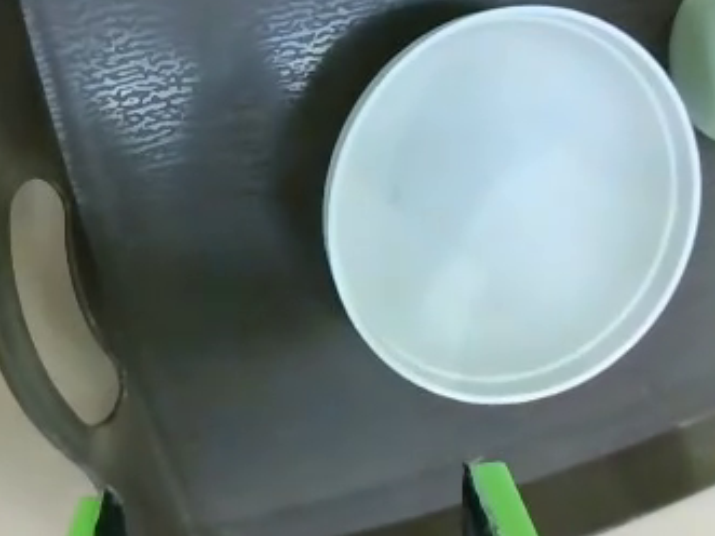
Q1. Distance, point (186,411) to point (143,292)?
[a] 5 cm [b] 9 cm [c] 19 cm
A1. [a]

Q2. i need the depth for point (443,141)
[a] 40 cm [b] 16 cm [c] 25 cm
A2. [c]

Q3. What's the 3D distance point (312,171) to point (584,98)?
[a] 9 cm [b] 14 cm
A3. [a]

Q4. What's the 3D distance point (538,316) to point (443,141)?
[a] 6 cm [b] 3 cm
A4. [a]

Q5. closer one? point (186,411) / point (584,98)
[a] point (186,411) [b] point (584,98)
A5. [b]

Q6. How far does the camera sit from point (122,161)?
[a] 13 cm [b] 4 cm [c] 24 cm [d] 7 cm
A6. [c]

Q7. What's the distance to point (143,292) from the camera position?
[a] 12 cm [b] 25 cm
A7. [b]

